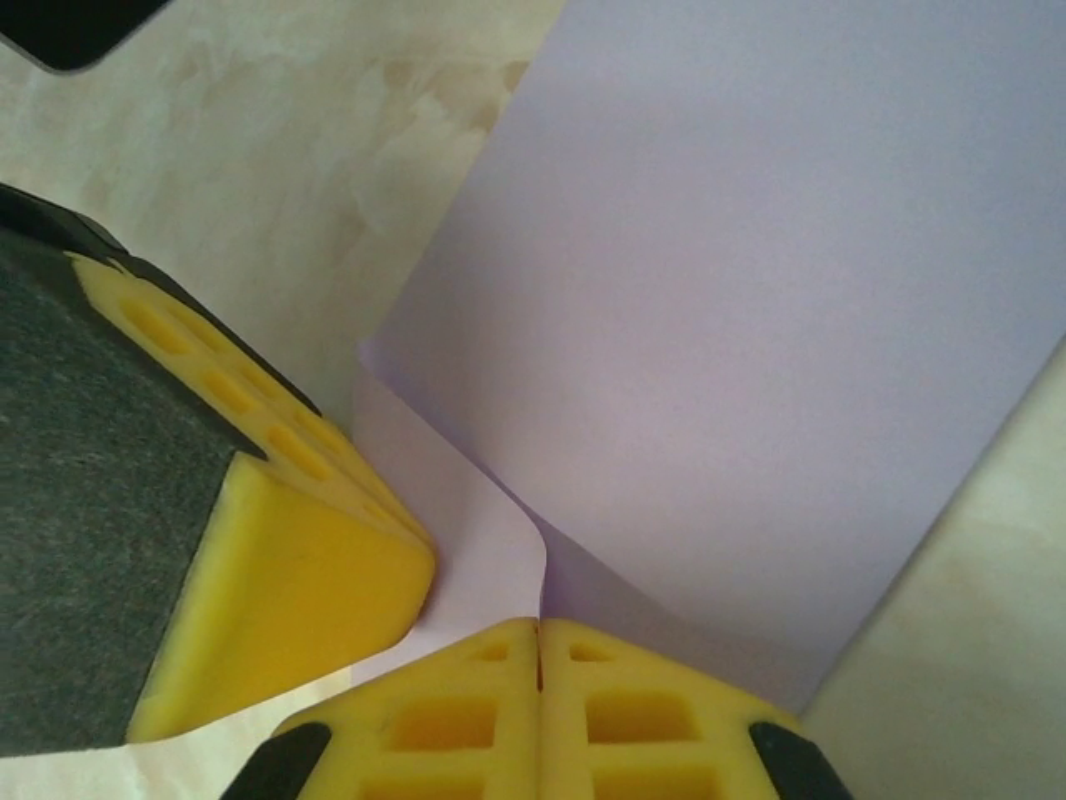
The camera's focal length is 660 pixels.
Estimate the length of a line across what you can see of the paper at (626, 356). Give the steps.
Actual span ~ 11.0 cm
Edge pixels: (362, 356), (1050, 356)
Span in the image = 1050 - 362 = 688 px
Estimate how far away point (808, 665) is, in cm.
8.1
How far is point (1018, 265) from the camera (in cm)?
7.9
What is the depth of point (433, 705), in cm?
7.1
